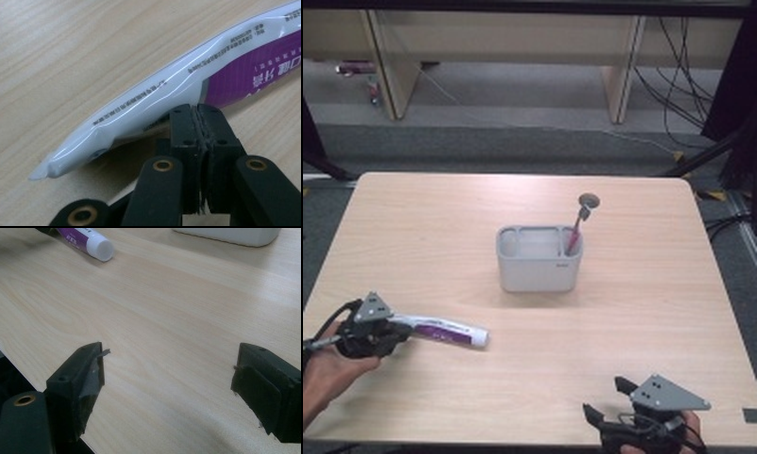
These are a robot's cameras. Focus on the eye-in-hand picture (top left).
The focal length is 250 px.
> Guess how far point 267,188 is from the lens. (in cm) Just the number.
5.9
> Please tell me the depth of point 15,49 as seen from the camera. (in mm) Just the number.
162
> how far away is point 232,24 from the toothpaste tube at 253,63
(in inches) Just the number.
2.5
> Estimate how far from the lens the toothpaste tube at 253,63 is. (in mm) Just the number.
96
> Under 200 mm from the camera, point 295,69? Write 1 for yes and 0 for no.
1
